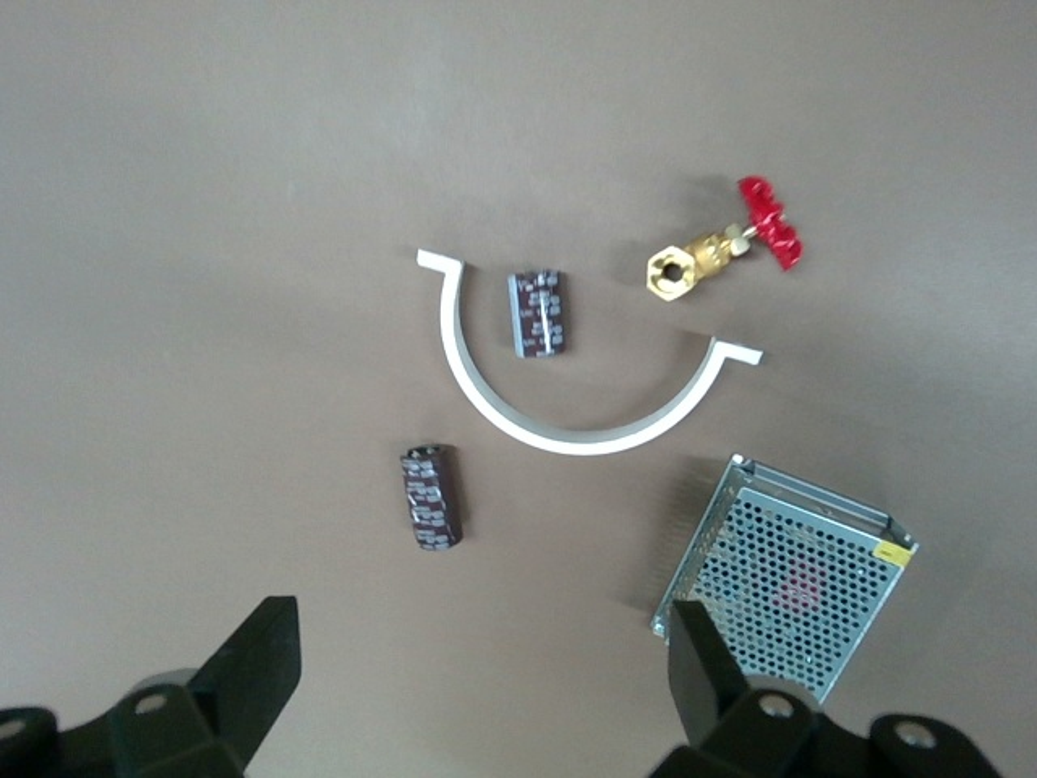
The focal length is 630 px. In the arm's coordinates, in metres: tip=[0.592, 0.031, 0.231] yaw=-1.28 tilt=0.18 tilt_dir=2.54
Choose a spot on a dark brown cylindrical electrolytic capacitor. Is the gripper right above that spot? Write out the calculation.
Dark brown cylindrical electrolytic capacitor: at (430, 482)
Going straight down, the gripper lands at: (560, 421)
Gap right in the image ≈ -0.078 m
Gap up in the image ≈ -0.033 m
Image right, in the arm's axes = (cos(yaw), sin(yaw)) = (cos(-1.28), sin(-1.28)) = (0.287, -0.958)
Image up, in the arm's axes = (-sin(yaw), cos(yaw)) = (0.958, 0.287)
Move = gap right × image right + gap up × image up = -0.078 × (0.287, -0.958) + (-0.033) × (0.958, 0.287) = (-0.054, 0.065) m
Target = tip + move = (0.592, 0.031) + (-0.054, 0.065) = (0.538, 0.096) m
Length of the move = √((-0.054)² + 0.065²) = 0.085 m
Lined up (within 0.02 m)? 0.085 ≥ 0.02, so no
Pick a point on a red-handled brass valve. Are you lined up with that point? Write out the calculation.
Red-handled brass valve: at (674, 268)
Going straight down, the gripper lands at: (560, 421)
Gap right in the image ≈ 0.065 m
Gap up in the image ≈ 0.091 m
Image right, in the arm's axes = (cos(yaw), sin(yaw)) = (cos(-1.28), sin(-1.28)) = (0.287, -0.958)
Image up, in the arm's axes = (-sin(yaw), cos(yaw)) = (0.958, 0.287)
Move = gap right × image right + gap up × image up = 0.065 × (0.287, -0.958) + 0.091 × (0.958, 0.287) = (0.106, -0.036) m
Target = tip + move = (0.592, 0.031) + (0.106, -0.036) = (0.698, -0.005) m
Length of the move = √(0.106² + (-0.036)²) = 0.112 m
Lined up (within 0.02 m)? 0.112 ≥ 0.02, so no
